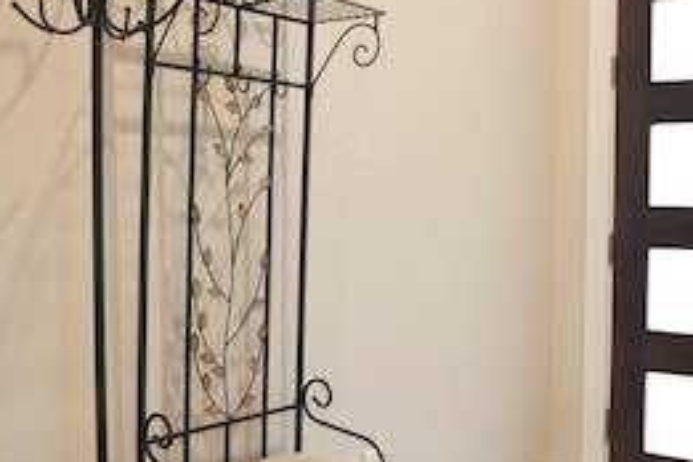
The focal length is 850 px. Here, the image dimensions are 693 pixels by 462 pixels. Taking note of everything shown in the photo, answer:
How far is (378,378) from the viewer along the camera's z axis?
8.63 ft

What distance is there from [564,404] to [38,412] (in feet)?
7.07

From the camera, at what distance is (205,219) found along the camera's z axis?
7.07 ft

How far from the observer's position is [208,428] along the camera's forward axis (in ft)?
6.99

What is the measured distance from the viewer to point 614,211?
3.21 meters

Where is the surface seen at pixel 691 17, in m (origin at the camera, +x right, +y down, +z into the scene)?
(1.28, -0.79, 3.00)

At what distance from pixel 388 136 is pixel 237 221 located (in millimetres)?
640

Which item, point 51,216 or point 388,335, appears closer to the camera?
point 51,216

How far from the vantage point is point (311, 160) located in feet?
7.95

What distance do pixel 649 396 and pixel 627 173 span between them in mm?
864

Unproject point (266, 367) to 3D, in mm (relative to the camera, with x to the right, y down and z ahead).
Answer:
(-193, 354, 2262)

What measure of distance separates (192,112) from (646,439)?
213cm

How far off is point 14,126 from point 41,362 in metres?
0.48

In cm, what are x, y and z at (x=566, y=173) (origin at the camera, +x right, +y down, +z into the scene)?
(90, -23, 336)

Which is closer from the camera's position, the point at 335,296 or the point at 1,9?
the point at 1,9

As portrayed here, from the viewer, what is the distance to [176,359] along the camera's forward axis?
2.10 m

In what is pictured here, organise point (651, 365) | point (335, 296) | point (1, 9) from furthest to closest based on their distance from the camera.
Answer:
point (651, 365) > point (335, 296) > point (1, 9)

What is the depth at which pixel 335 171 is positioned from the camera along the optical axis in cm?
249

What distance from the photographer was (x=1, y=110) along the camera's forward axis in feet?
5.92

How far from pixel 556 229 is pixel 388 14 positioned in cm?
123

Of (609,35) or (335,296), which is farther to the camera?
(609,35)

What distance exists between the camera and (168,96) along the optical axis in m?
2.10

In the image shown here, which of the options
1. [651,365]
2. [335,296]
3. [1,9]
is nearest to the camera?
[1,9]
